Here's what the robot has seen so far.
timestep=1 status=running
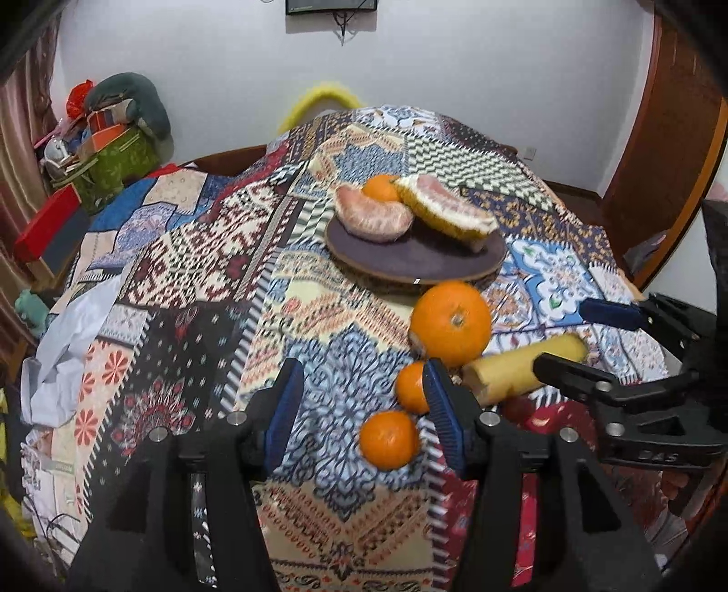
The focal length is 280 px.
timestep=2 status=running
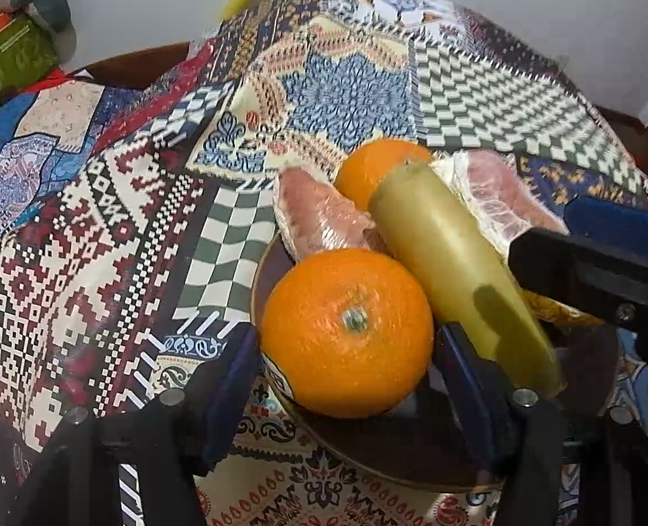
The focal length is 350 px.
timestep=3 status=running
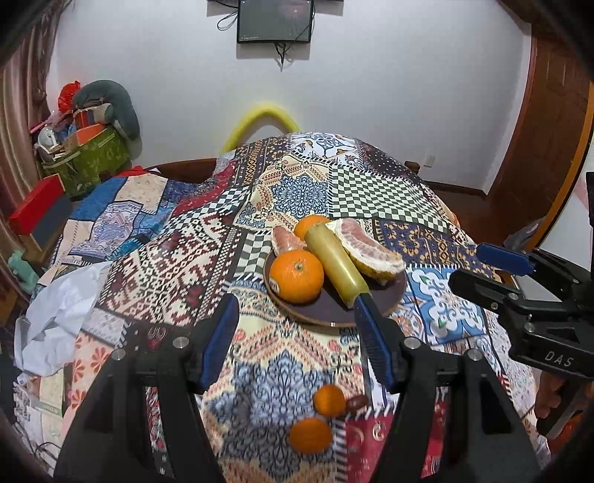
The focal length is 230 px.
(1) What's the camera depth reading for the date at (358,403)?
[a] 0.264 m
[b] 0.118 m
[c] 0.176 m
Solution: [c]
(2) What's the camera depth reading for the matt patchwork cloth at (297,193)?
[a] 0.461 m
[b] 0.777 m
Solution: [a]
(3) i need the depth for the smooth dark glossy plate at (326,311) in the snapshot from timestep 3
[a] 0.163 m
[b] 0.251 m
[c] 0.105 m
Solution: [b]
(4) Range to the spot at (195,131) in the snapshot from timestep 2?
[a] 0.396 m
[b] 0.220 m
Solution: [b]
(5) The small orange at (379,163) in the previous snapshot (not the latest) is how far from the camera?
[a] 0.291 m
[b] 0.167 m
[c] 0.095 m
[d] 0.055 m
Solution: [b]
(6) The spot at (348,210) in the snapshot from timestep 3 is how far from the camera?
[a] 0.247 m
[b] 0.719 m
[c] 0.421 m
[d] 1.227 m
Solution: [c]
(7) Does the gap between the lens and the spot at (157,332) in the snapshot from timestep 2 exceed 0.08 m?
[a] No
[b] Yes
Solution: [b]
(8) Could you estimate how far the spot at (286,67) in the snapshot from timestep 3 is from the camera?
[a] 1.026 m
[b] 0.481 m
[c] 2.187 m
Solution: [a]
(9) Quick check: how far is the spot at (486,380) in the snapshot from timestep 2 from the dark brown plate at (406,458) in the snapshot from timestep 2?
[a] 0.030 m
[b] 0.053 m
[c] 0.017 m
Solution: [b]
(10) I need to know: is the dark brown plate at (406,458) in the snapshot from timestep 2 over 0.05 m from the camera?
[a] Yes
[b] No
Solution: [a]
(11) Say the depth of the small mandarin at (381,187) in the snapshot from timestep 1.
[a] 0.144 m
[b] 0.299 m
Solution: [b]
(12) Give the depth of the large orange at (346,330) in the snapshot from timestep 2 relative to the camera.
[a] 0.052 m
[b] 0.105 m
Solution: [b]
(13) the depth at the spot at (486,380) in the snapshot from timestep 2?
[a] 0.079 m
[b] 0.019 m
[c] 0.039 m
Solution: [a]
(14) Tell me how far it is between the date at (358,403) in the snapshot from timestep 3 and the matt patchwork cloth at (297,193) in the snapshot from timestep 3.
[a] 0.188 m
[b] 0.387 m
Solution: [b]
